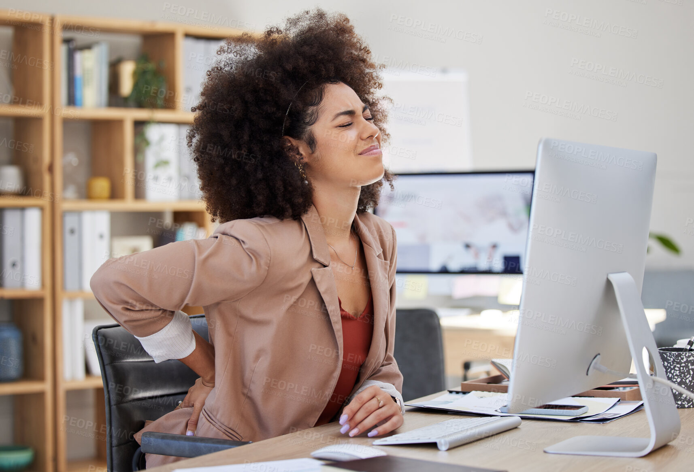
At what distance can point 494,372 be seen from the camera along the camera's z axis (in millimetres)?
2602

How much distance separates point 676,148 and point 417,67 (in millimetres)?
1478

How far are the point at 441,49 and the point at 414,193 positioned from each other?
131cm

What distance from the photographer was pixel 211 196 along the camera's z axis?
63.9 inches

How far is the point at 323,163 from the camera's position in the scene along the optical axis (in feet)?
5.00

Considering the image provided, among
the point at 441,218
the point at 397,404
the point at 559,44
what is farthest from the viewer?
the point at 559,44

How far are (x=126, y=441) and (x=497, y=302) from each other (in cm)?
255

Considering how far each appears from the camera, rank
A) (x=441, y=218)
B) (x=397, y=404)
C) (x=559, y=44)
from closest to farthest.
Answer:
(x=397, y=404)
(x=441, y=218)
(x=559, y=44)

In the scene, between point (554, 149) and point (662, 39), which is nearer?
point (554, 149)

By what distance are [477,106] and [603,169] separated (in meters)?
2.82

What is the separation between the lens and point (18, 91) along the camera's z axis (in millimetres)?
3115

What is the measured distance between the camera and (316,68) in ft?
5.28

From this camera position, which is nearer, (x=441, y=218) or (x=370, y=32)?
(x=441, y=218)

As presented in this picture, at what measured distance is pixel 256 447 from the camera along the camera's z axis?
1076 mm

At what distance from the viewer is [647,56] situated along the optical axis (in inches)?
135

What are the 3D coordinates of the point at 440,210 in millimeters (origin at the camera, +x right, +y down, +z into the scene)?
(425, -115, 2924)

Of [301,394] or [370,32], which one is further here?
[370,32]

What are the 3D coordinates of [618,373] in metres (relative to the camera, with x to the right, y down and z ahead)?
(0.48, 0.24, 1.13)

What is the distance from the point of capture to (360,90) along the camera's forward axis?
1.77 m

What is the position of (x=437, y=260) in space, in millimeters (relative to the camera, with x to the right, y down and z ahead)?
(409, 108, 2900)

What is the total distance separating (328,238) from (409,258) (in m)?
1.42

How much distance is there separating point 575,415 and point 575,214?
48 centimetres

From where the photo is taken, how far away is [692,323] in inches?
123
